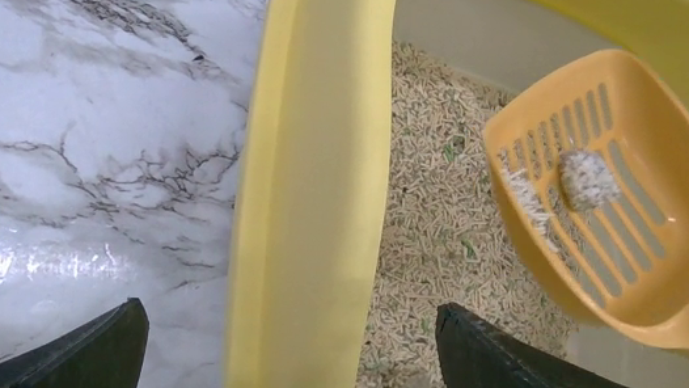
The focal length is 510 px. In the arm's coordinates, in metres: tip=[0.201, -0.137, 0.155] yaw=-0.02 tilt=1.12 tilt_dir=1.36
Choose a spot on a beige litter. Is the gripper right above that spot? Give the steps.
Beige litter: pixel (446, 245)
Spot straight below the gripper: (239, 327)
Gap right in the image ~ 0.149 m
Gap up in the image ~ 0.059 m
Image right, in the arm's axes = (cos(yaw), sin(yaw)) = (cos(-0.02), sin(-0.02)) = (1.000, -0.020)
Image up, in the arm's axes = (-sin(yaw), cos(yaw)) = (0.020, 1.000)
Move = gap right * image right + gap up * image up = 0.149 * (1.000, -0.020) + 0.059 * (0.020, 1.000) = (0.150, 0.056) m
Goal = tip + move = (0.201, -0.137) + (0.150, 0.056) = (0.351, -0.081) m
Length of the move = sqrt(0.150**2 + 0.056**2) = 0.160 m
Lined up (within 0.02 m)? 0.160 >= 0.02, so no
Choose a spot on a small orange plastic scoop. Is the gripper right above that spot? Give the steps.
Small orange plastic scoop: pixel (632, 264)
Spot straight below the gripper: (239, 327)
Gap right in the image ~ 0.152 m
Gap up in the image ~ 0.026 m
Image right, in the arm's axes = (cos(yaw), sin(yaw)) = (cos(-0.02), sin(-0.02)) = (1.000, -0.020)
Image up, in the arm's axes = (-sin(yaw), cos(yaw)) = (0.020, 1.000)
Move = gap right * image right + gap up * image up = 0.152 * (1.000, -0.020) + 0.026 * (0.020, 1.000) = (0.153, 0.023) m
Goal = tip + move = (0.201, -0.137) + (0.153, 0.023) = (0.354, -0.114) m
Length of the move = sqrt(0.153**2 + 0.023**2) = 0.155 m
Lined up (within 0.02 m)? 0.155 >= 0.02, so no
